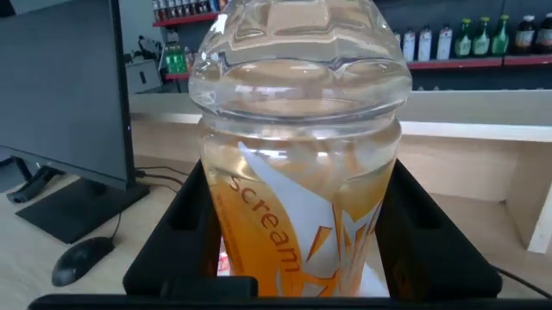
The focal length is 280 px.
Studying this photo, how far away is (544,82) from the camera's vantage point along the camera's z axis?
4.673 feet

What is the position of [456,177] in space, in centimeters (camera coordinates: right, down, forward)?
(28.0, 3.1, 43.2)

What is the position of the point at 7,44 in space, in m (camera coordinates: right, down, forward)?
(-0.481, -0.205, 0.498)

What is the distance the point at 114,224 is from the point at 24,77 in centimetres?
30.4

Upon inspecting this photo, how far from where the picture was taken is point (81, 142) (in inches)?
16.48

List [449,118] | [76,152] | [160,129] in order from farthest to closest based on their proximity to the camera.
[160,129], [76,152], [449,118]

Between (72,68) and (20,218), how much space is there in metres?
0.357

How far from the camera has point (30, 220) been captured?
0.520 meters

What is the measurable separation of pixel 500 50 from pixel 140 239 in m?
1.762

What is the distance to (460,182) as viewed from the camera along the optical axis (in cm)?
43.3

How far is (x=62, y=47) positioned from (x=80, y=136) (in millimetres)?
128

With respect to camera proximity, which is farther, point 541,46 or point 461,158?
point 541,46

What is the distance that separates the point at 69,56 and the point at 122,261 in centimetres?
30.0

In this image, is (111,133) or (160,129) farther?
(160,129)

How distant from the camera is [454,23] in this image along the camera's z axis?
1.536 metres

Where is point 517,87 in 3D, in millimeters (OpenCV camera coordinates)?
(1294, -378, 1482)

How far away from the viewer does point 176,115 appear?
1.715 ft

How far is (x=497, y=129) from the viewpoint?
29.9cm

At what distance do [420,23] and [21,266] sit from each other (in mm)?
1940

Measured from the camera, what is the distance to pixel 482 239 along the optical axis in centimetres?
36.1

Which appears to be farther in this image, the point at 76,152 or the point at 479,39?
the point at 479,39

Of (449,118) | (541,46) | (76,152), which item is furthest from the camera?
(541,46)

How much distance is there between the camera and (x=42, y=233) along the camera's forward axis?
1.601 feet
